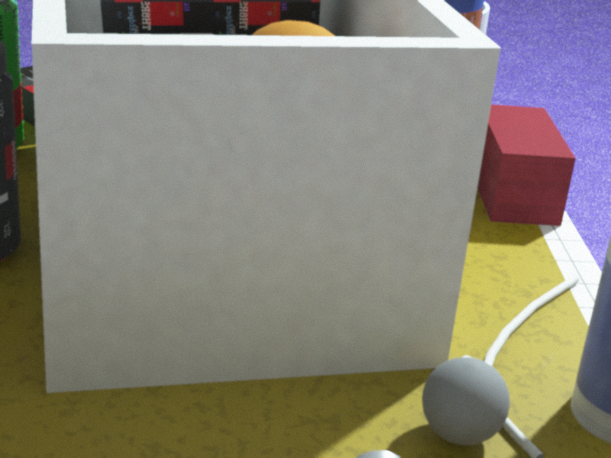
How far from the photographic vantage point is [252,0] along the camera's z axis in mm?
608

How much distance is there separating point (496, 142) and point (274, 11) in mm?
179

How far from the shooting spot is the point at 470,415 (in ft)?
1.50

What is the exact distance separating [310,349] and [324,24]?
276 millimetres

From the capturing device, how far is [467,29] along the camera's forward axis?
483 mm

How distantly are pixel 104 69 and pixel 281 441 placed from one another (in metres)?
0.18

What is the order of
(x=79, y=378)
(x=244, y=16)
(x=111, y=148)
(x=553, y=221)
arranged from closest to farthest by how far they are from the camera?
(x=111, y=148), (x=79, y=378), (x=244, y=16), (x=553, y=221)

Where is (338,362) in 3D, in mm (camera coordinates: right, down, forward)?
(17, 66, 521)

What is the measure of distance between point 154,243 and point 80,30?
0.29 meters

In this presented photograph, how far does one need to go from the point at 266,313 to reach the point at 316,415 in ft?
0.18

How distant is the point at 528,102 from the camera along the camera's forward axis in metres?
2.81

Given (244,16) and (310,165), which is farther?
(244,16)

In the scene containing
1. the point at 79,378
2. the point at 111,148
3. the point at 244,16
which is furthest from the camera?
the point at 244,16

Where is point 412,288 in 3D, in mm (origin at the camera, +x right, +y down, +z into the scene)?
(52, 29, 510)

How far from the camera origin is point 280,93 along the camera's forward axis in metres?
0.45

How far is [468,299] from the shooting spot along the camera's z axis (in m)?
0.60

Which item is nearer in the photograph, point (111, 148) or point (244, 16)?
point (111, 148)

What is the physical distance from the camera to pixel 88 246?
1.514ft

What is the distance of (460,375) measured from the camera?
465 mm

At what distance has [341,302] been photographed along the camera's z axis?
505 mm

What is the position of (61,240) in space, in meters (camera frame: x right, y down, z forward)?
(-0.107, 0.005, 0.457)

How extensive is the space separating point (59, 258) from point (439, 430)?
0.611ft

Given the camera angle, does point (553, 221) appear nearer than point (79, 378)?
No
